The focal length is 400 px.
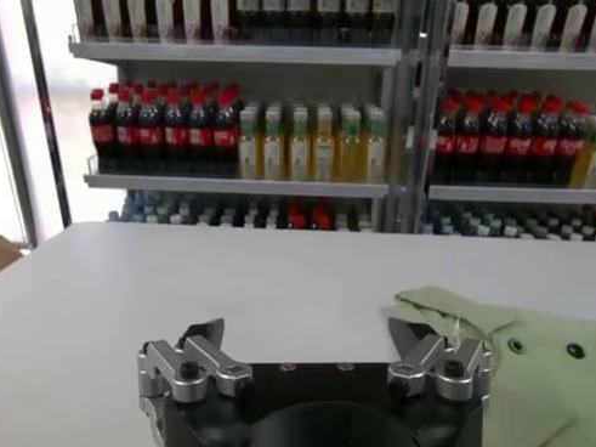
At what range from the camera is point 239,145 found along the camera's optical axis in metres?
1.143

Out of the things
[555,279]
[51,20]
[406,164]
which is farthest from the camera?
[51,20]

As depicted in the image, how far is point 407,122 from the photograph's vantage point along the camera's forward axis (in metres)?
1.032

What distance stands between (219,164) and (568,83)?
1213 millimetres

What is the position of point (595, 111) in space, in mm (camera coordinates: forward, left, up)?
(1272, -922, 348)

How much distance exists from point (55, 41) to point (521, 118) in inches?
67.65

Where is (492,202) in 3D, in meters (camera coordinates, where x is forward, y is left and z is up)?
(1.413, -0.674, 0.073)

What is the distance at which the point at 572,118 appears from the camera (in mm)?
1119

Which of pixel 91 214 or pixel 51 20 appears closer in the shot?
pixel 51 20

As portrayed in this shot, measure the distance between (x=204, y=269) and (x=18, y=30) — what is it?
172.7cm

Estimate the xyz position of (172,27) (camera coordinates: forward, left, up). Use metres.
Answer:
(1.066, 0.336, 0.525)

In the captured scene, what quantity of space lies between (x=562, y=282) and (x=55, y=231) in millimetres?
2095

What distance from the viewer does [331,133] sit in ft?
3.838

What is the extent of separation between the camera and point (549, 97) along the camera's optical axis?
125.9 cm

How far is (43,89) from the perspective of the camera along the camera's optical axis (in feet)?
3.283

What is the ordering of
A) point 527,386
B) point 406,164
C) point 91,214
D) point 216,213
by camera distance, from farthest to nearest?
point 91,214, point 216,213, point 406,164, point 527,386

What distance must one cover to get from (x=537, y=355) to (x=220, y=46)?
1002 mm

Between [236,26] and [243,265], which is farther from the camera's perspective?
[236,26]

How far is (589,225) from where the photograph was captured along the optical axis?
131.1 centimetres

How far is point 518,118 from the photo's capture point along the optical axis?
112.3 centimetres

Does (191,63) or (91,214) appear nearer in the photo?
(191,63)

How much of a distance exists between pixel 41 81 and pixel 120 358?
3.060 ft

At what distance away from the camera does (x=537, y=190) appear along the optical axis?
1.150 meters
